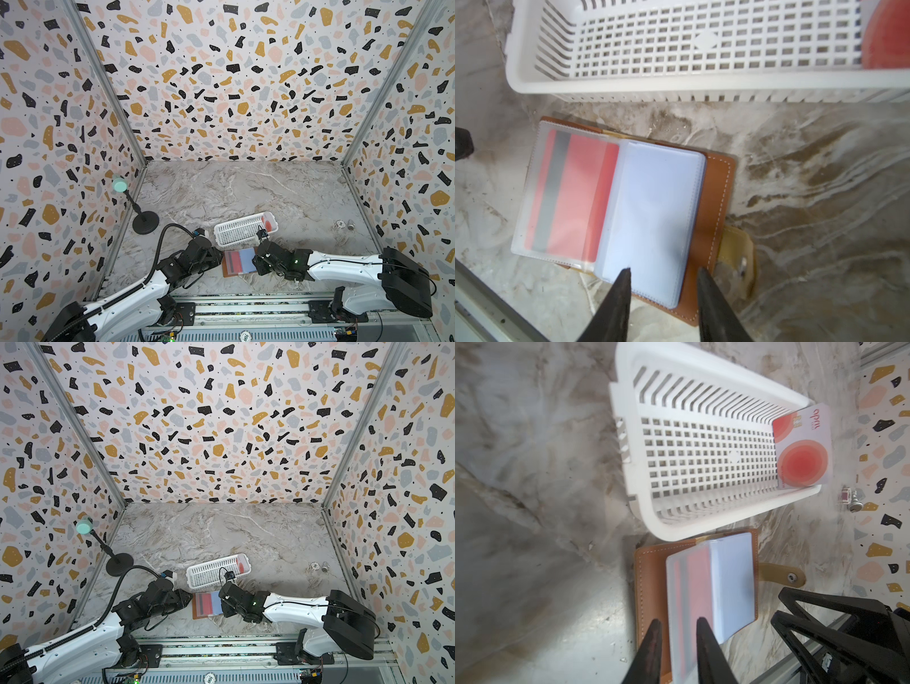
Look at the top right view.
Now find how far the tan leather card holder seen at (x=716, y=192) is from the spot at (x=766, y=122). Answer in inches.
~2.1 in

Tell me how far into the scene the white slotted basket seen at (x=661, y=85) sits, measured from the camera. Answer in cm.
~10.1 cm

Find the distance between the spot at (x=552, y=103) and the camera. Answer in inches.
~6.5 in

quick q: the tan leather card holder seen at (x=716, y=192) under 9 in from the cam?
yes

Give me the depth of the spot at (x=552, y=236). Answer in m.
~0.140 m

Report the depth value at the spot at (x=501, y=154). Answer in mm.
~169 mm

